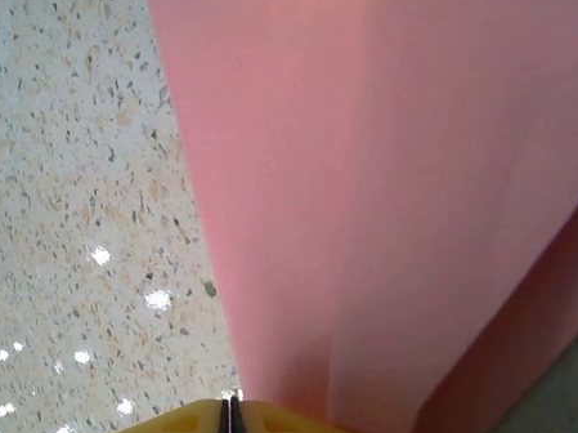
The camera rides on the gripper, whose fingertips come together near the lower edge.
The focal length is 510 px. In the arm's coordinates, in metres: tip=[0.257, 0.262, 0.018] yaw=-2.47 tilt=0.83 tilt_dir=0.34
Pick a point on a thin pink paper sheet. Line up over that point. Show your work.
Thin pink paper sheet: at (403, 99)
Going straight down, the gripper lands at: (268, 403)
Gap right in the image ≈ 0.025 m
Gap up in the image ≈ 0.058 m
Image right, in the arm's axes = (cos(yaw), sin(yaw)) = (cos(-2.47), sin(-2.47)) = (-0.783, -0.622)
Image up, in the arm's axes = (-sin(yaw), cos(yaw)) = (0.622, -0.783)
Move = gap right × image right + gap up × image up = 0.025 × (-0.783, -0.622) + 0.058 × (0.622, -0.783) = (0.017, -0.061) m
New position = tip + move = (0.257, 0.262) + (0.017, -0.061) = (0.274, 0.201) m
Distance to move = √(0.017² + (-0.061)²) = 0.063 m
Lined up to begin with (within 0.02 m)? 0.063 ≥ 0.02, so no
